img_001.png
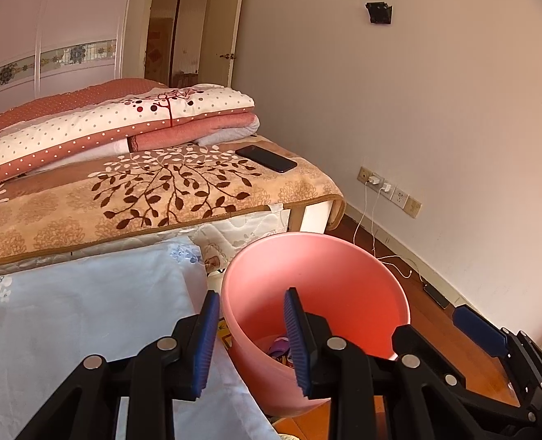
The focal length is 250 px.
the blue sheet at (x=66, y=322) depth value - 7.7in
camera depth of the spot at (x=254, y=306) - 14.4in
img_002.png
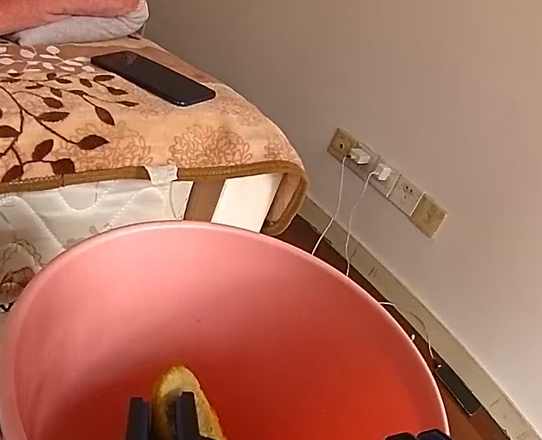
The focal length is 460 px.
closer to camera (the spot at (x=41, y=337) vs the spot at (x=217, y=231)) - The spot at (x=41, y=337)
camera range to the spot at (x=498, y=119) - 42.1in
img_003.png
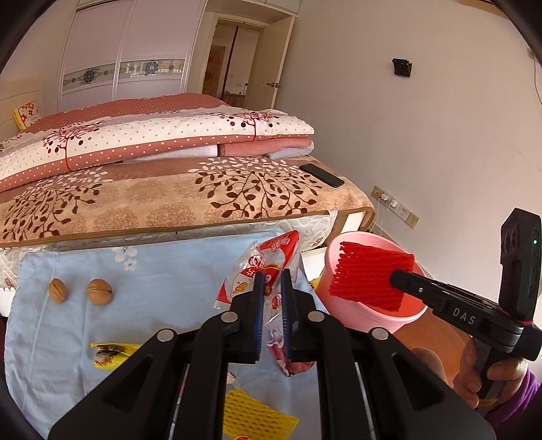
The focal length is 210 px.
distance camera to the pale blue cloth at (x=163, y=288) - 10.0in
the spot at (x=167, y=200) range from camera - 16.2in
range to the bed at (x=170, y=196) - 16.7in
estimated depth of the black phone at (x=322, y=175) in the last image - 26.4in
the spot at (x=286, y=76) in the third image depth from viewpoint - 83.5in
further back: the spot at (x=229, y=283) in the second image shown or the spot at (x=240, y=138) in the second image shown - The spot at (x=240, y=138) in the second image shown
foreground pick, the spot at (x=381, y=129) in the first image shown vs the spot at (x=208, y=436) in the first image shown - The spot at (x=208, y=436) in the first image shown
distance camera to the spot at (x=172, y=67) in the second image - 23.8in
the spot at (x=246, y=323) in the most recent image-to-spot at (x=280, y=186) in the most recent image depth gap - 19.0in
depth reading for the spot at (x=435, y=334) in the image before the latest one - 47.4in
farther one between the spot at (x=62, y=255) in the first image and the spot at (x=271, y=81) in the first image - The spot at (x=271, y=81) in the first image
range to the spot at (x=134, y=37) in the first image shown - 78.1in
